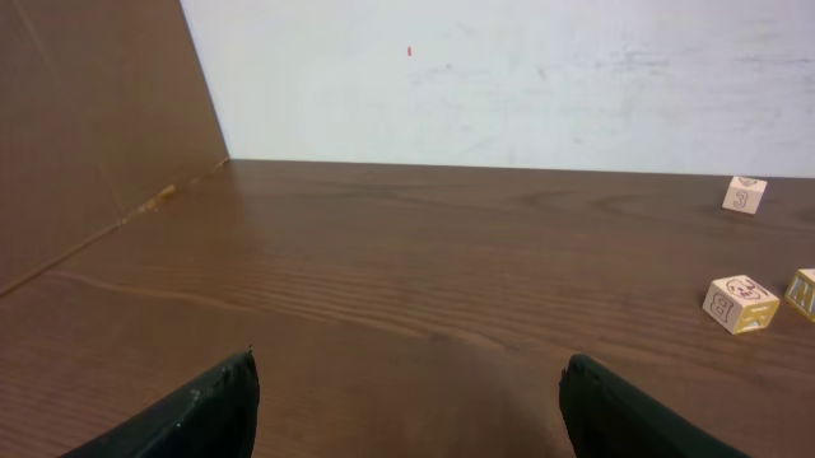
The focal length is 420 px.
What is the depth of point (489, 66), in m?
0.545
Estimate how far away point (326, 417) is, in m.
0.279
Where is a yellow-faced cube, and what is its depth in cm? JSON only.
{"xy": [740, 304], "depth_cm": 29.7}
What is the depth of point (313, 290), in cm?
39.8
